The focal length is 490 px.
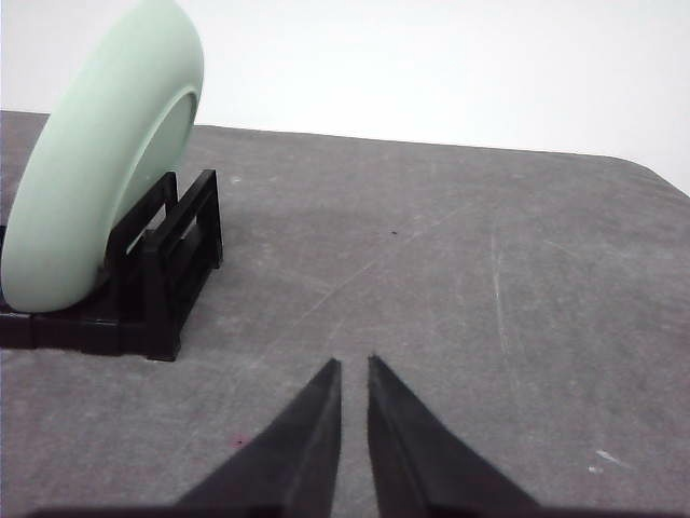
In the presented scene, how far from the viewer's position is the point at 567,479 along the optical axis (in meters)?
0.246

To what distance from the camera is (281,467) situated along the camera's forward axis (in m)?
0.076

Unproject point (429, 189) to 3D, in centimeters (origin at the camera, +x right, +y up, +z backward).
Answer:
(8.6, 7.8, -55.9)

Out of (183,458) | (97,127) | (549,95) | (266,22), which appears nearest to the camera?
(97,127)

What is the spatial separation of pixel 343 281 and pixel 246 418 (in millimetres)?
147

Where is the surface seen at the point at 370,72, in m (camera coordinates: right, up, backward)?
(0.022, 0.249, -0.660)

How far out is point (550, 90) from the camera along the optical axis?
0.670m

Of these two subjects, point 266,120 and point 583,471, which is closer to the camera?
point 583,471

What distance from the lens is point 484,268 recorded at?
41.7 centimetres

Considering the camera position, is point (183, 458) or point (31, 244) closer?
point (31, 244)

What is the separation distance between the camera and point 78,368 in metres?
0.282

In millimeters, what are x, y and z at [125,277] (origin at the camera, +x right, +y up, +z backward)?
(-132, -12, -282)

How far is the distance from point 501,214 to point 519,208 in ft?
0.093

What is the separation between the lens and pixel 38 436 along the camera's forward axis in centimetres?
24.1

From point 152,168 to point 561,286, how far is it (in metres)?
0.319

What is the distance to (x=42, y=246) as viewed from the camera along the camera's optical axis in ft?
0.723

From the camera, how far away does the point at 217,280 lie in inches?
14.57

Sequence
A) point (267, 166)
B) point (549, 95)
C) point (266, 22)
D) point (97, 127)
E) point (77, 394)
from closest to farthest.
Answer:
point (97, 127) < point (77, 394) < point (267, 166) < point (266, 22) < point (549, 95)

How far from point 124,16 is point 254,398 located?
0.201m

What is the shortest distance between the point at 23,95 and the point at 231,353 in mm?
599

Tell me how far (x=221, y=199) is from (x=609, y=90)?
541 millimetres

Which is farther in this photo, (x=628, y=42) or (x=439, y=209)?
(x=628, y=42)

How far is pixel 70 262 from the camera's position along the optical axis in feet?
0.774
